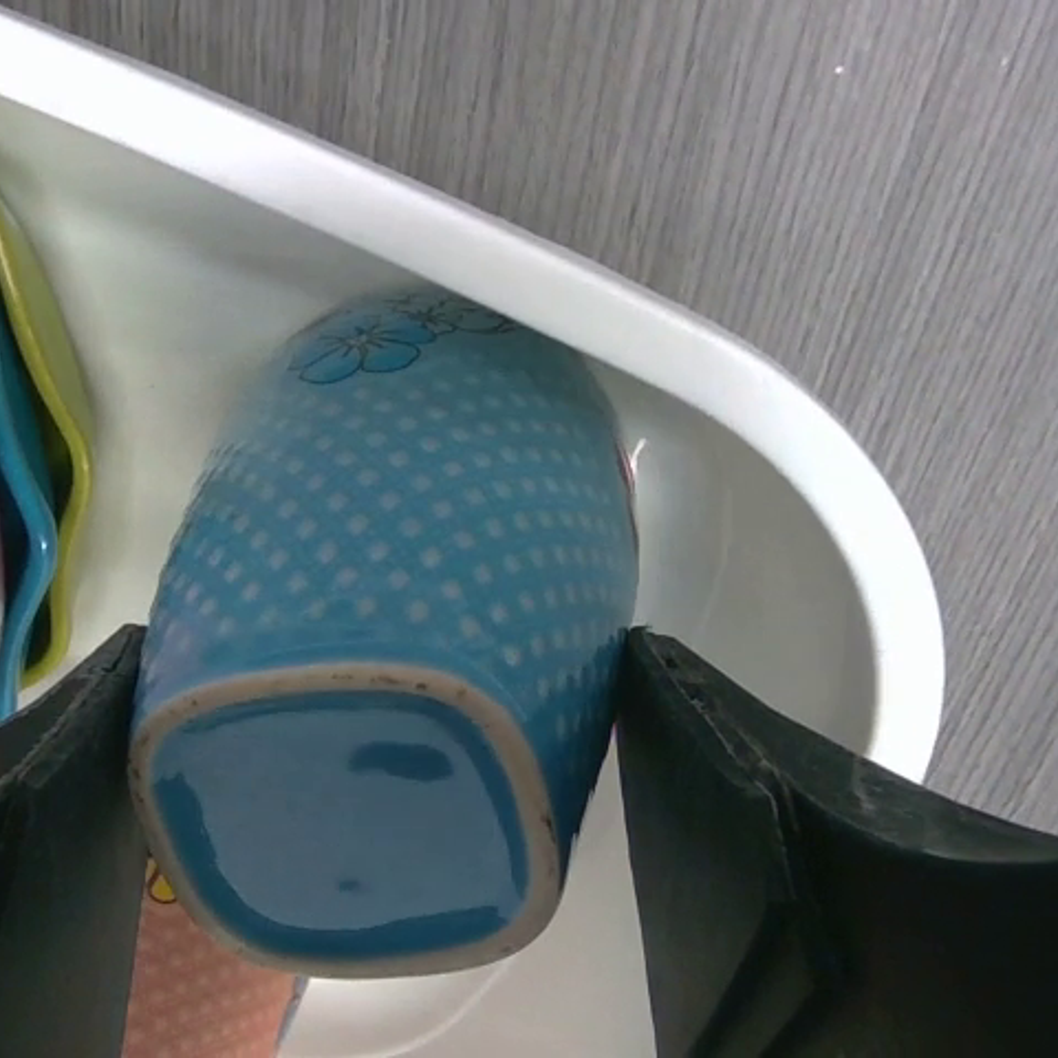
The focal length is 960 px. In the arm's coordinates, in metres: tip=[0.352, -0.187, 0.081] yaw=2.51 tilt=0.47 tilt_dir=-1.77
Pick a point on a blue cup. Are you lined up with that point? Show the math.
Blue cup: pixel (391, 616)
Where the gripper would land: (407, 648)
Error right in the image ~ 0.005 m
Error up in the image ~ 0.025 m
Image right, in the arm's axes = (cos(yaw), sin(yaw)) = (cos(2.51), sin(2.51)) = (-0.807, 0.590)
Image up, in the arm's axes = (-sin(yaw), cos(yaw)) = (-0.590, -0.807)
Move = error right * image right + error up * image up = 0.005 * (-0.807, 0.590) + 0.025 * (-0.590, -0.807) = (-0.019, -0.017) m
New position = tip + move = (0.352, -0.187) + (-0.019, -0.017) = (0.333, -0.204) m
Distance to move = sqrt((-0.019)**2 + (-0.017)**2) = 0.025 m
Lined up (within 0.02 m)? 0.025 >= 0.02, so no
